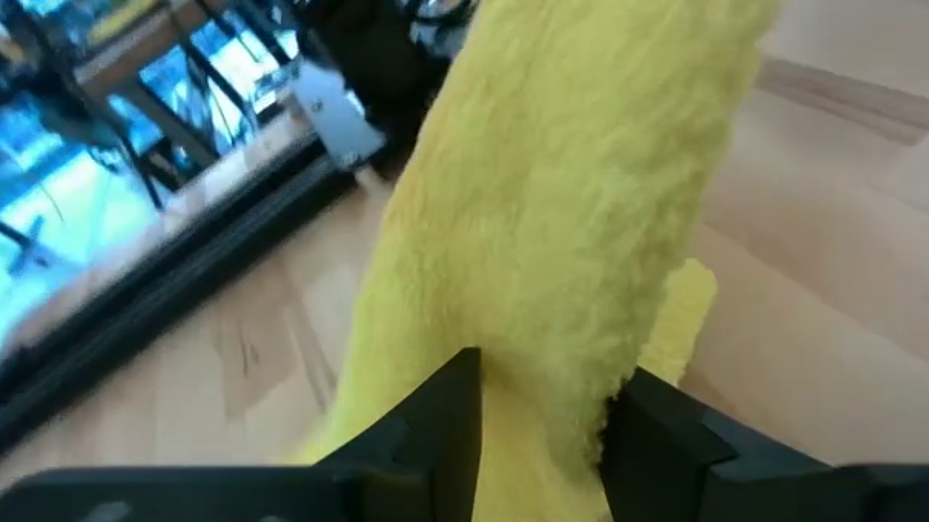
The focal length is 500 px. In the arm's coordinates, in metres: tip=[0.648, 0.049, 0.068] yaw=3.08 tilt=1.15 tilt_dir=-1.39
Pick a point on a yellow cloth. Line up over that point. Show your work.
Yellow cloth: at (544, 204)
Spot straight below the gripper: (528, 368)
Offset right in the image ≈ 0.018 m
Offset up in the image ≈ 0.014 m
Image right, in the arm's axes = (cos(yaw), sin(yaw)) = (cos(3.08), sin(3.08)) = (-0.998, 0.062)
Image up, in the arm's axes = (-sin(yaw), cos(yaw)) = (-0.062, -0.998)
Move = offset right × image right + offset up × image up = 0.018 × (-0.998, 0.062) + 0.014 × (-0.062, -0.998) = (-0.019, -0.013) m
Goal = tip + move = (0.648, 0.049) + (-0.019, -0.013) = (0.629, 0.036) m
Distance to move = √((-0.019)² + (-0.013)²) = 0.023 m
Lined up before the move (within 0.02 m)? 0.023 ≥ 0.02, so no
